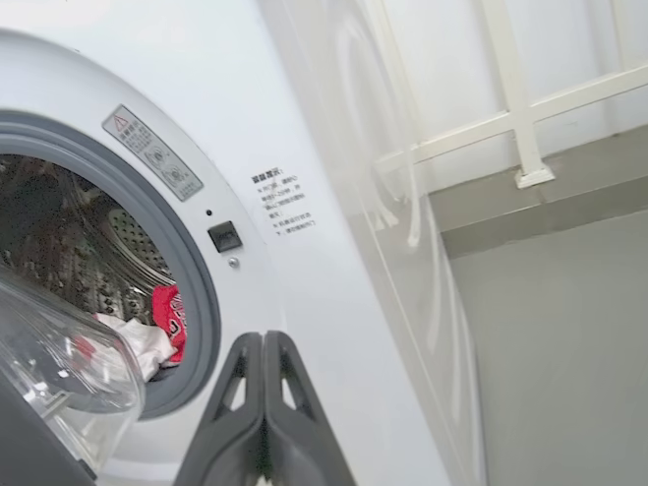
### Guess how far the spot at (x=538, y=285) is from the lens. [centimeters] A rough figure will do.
100 cm.

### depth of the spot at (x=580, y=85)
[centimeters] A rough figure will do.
122 cm.

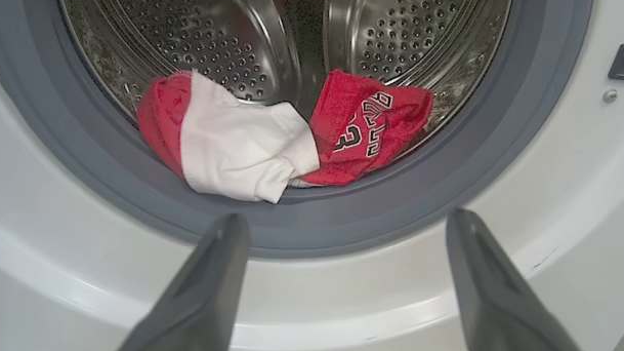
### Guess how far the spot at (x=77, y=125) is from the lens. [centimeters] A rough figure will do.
31 cm.

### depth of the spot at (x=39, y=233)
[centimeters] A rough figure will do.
35 cm.

